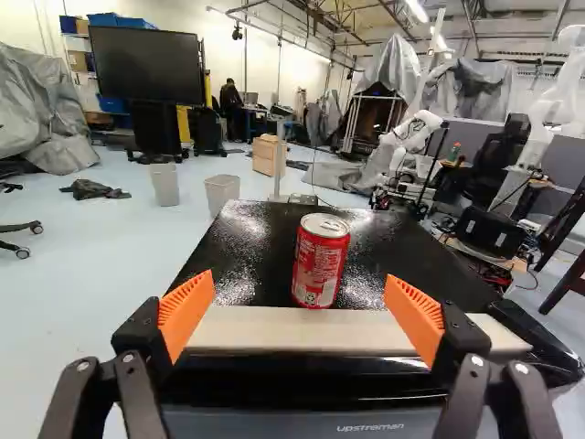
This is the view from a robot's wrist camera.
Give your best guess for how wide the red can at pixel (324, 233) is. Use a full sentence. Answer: The true width of the red can at pixel (324, 233) is 54 mm.
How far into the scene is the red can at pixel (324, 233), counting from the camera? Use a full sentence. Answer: The red can at pixel (324, 233) has a depth from the camera of 219 mm.
